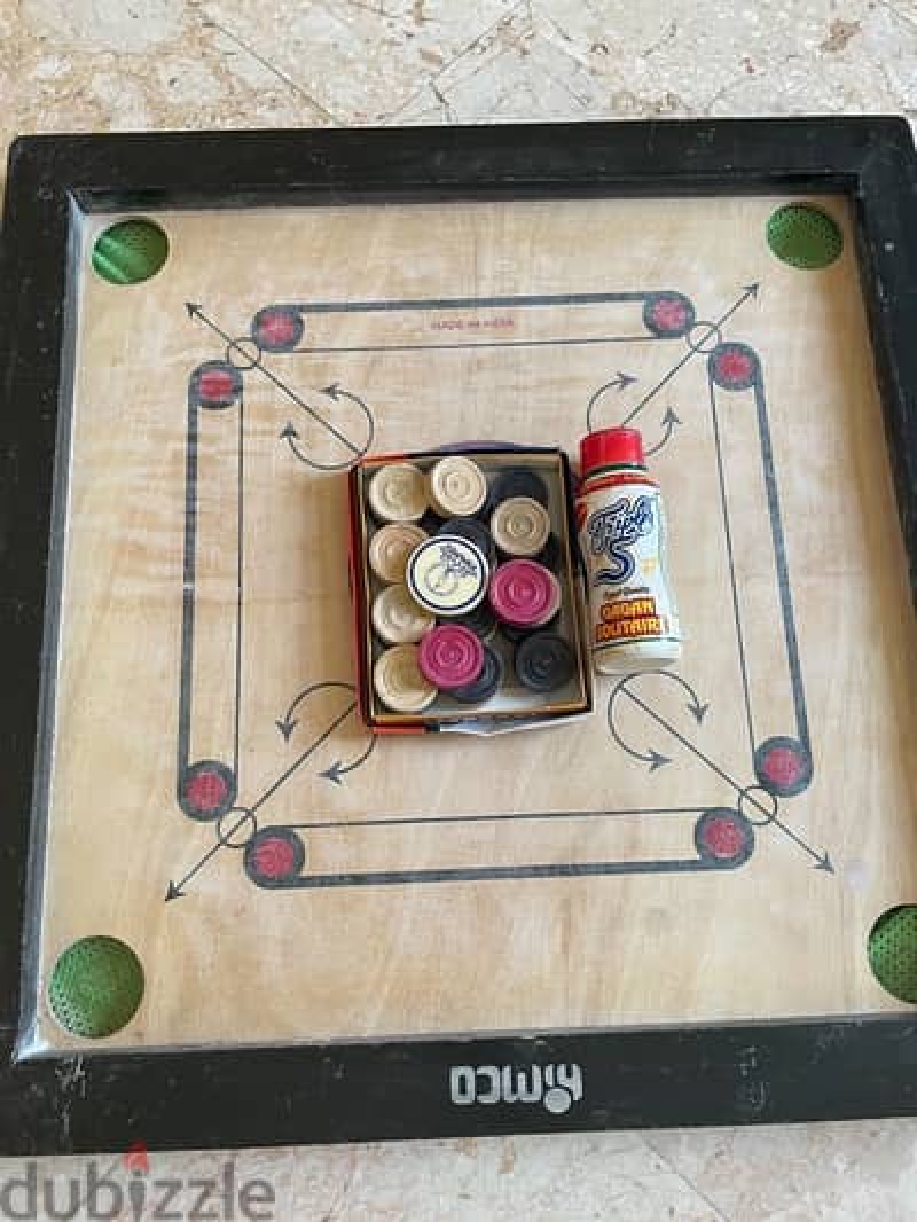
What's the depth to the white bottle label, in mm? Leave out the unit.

913

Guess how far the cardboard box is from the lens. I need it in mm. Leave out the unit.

940

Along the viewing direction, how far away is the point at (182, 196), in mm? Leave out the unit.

1017

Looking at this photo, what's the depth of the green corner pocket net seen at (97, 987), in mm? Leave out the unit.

895

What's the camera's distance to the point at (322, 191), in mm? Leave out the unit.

1017

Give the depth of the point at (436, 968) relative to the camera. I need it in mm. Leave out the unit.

897

